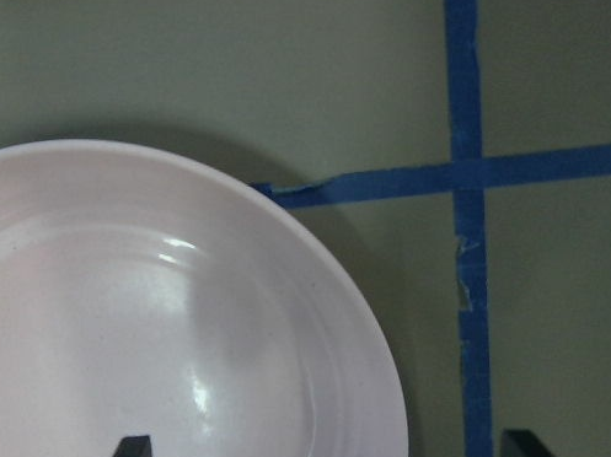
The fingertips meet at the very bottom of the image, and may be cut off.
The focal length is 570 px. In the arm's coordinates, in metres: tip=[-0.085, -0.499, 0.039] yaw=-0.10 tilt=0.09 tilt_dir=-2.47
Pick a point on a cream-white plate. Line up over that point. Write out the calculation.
Cream-white plate: pixel (87, 294)
Going straight down, the gripper lands at: (322, 377)
Error right in the image ≈ -0.083 m
Error up in the image ≈ 0.031 m
Image right, in the arm's axes = (cos(yaw), sin(yaw)) = (cos(-0.10), sin(-0.10)) = (0.995, -0.100)
Image up, in the arm's axes = (-sin(yaw), cos(yaw)) = (0.100, 0.995)
Move = error right × image right + error up × image up = -0.083 × (0.995, -0.100) + 0.031 × (0.100, 0.995) = (-0.079, 0.039) m
Goal = tip + move = (-0.085, -0.499) + (-0.079, 0.039) = (-0.164, -0.460) m
Length of the move = √((-0.079)² + 0.039²) = 0.088 m
Lined up already (within 0.02 m)? 0.088 ≥ 0.02, so no
